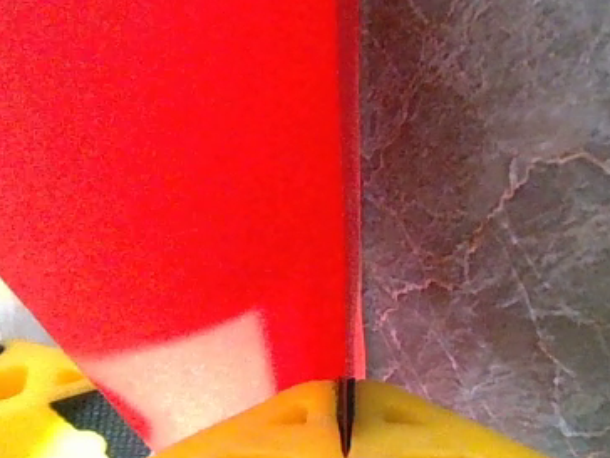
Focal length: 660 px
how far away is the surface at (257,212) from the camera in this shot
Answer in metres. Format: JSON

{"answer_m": 0.099}

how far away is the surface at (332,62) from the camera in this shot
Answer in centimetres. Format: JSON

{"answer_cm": 8.9}

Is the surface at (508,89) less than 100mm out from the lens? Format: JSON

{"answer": true}

